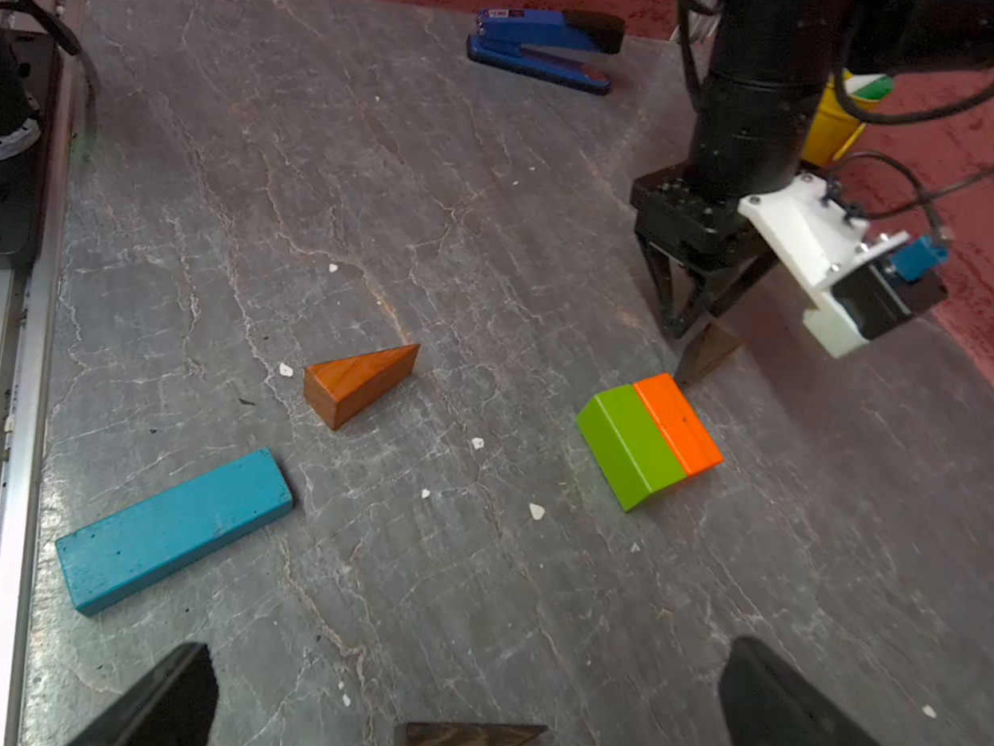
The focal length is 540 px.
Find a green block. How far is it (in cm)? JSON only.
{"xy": [622, 434], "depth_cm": 30.6}
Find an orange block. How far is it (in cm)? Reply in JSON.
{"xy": [696, 451], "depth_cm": 31.3}
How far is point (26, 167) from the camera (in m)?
0.316
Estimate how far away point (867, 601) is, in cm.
32.6
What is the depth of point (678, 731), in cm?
25.9
